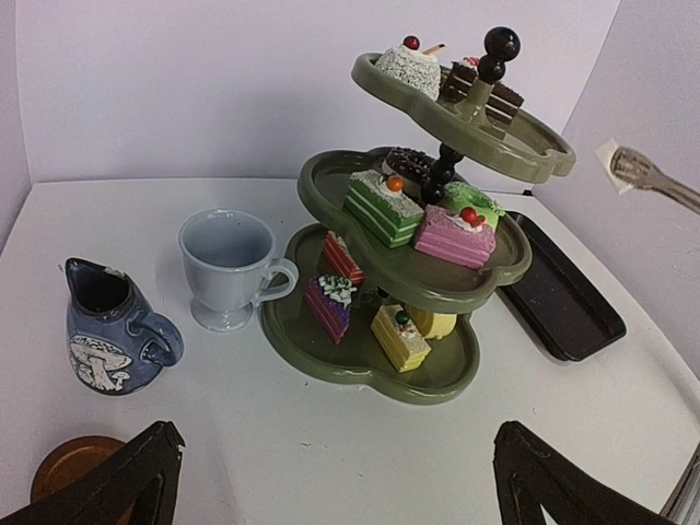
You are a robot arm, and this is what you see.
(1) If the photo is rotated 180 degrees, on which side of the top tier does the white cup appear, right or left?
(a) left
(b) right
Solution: b
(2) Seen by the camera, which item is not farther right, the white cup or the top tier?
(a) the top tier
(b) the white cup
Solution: b
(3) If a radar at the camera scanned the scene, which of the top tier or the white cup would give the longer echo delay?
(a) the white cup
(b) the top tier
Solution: a
